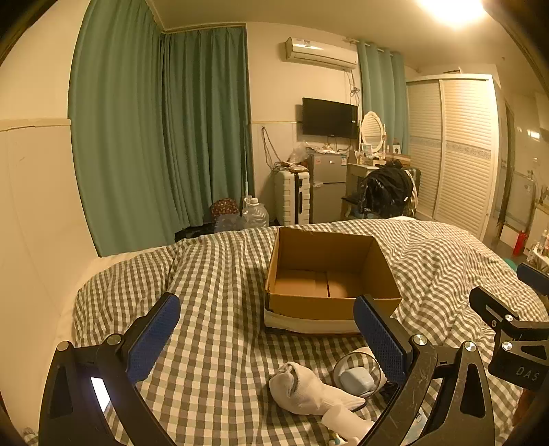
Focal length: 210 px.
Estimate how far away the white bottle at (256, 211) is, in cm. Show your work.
Actual size ≈ 21.6 cm
Opposite edges: (242, 213), (267, 211)
Size in the image = √((267 - 242)² + (213 - 211)²) = 25 px
Depth = focal length · actual size / size in the image = 210 · 21.6 / 25 = 181.4 cm
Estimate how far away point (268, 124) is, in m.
2.03
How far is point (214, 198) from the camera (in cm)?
232.5
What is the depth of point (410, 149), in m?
2.29
